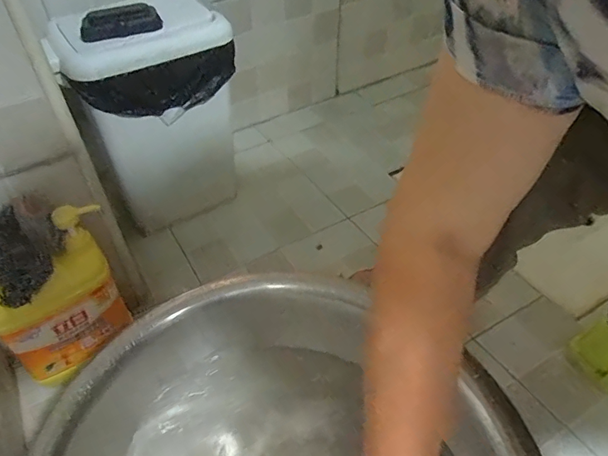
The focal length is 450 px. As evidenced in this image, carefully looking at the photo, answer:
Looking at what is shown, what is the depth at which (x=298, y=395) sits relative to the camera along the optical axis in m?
0.56

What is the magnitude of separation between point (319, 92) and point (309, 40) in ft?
0.44

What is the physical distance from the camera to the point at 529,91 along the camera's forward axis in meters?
0.24

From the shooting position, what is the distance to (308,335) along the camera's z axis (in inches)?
23.16

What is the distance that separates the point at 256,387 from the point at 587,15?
1.635 feet

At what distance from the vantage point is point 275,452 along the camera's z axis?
526 mm

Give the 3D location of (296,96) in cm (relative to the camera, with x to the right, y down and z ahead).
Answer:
(-1.9, -32.0, 109.2)

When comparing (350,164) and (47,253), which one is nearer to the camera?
(47,253)

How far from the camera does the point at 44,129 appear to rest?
1.582 ft

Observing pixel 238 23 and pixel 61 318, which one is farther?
pixel 238 23

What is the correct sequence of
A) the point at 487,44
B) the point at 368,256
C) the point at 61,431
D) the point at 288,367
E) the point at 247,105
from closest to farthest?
the point at 487,44 → the point at 61,431 → the point at 288,367 → the point at 368,256 → the point at 247,105

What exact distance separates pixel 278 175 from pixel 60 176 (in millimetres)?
513

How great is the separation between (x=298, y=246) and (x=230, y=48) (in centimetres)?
34.6

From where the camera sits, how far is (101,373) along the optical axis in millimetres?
462

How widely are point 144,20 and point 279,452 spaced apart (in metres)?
0.59

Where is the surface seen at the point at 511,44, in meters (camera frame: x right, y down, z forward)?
(0.101, -0.089, 0.228)

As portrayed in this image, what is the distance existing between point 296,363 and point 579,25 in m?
0.48

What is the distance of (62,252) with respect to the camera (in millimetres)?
496

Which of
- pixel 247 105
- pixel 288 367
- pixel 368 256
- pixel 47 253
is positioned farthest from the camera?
pixel 247 105

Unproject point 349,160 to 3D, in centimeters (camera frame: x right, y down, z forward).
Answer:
(10.3, -15.7, 105.1)

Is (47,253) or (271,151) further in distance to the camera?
(271,151)

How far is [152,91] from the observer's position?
640 mm

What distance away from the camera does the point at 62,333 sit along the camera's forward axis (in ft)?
1.74
